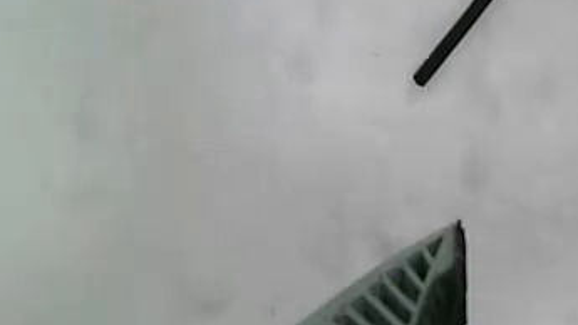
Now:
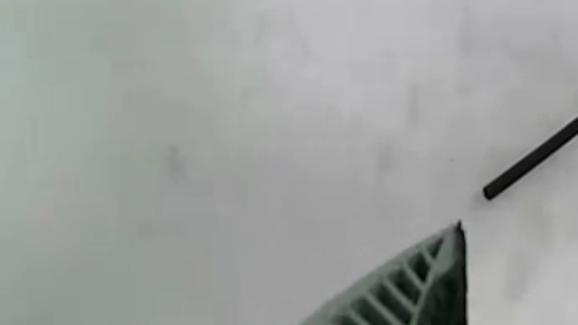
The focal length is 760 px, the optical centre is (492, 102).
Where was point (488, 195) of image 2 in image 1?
[420, 81]
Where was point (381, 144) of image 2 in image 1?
[292, 52]
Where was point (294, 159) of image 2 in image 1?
[204, 90]
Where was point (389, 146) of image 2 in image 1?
[302, 51]
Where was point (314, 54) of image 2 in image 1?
out of view
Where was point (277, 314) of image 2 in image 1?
[227, 256]
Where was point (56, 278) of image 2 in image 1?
out of view
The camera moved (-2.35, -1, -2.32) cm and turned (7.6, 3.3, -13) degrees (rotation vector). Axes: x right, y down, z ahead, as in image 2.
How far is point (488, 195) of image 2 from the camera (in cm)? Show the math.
Same point in image 1: (420, 81)
Lens distortion: small
Without the rotation = (420, 81) rotated by (-7.6, -3.3, 13) degrees = (371, 161)
Parallax in x = 371 - 488 = -117 px
Pixels from centre = 371 - 492 = -121 px
Depth = (focal length × move right - pixels from centre × move ahead) / parallax = (760 × (-2.35) - (-121) × (-2.32)) / (-117) = (-1786 - 280.72) / (-117) = -2066.72 / (-117) = 17.7 cm
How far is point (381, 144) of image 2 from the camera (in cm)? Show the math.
Same point in image 1: (292, 52)
Lens distortion: small
Without the rotation = (292, 52) rotated by (-7.6, -3.3, 13) degrees = (251, 103)
Parallax in x = 251 - 381 = -130 px
Pixels from centre = 251 - 492 = -241 px
Depth = (focal length × move right - pixels from centre × move ahead) / parallax = (760 × (-2.35) - (-241) × (-2.32)) / (-130) = (-1786 - 559.12) / (-130) = -2345.12 / (-130) = 18.0 cm
